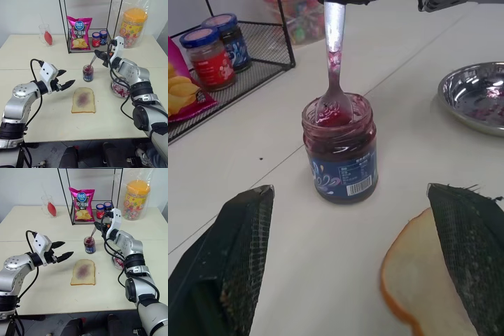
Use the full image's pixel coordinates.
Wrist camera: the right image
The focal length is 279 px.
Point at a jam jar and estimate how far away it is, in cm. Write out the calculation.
Position in the image: (340, 149)
Edge pixels: (307, 152), (375, 146)
Apparent size = sqrt((375 - 307)**2 + (152 - 146)**2) = 68 px
Real size ~ 5.1 cm
Distance from the camera = focal length * real size / apparent size = 279 * 5.1 / 68 = 20.9 cm
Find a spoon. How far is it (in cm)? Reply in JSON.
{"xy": [333, 67], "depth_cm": 19.4}
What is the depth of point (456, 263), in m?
0.08
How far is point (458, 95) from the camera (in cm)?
31.4
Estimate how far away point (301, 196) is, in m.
0.25
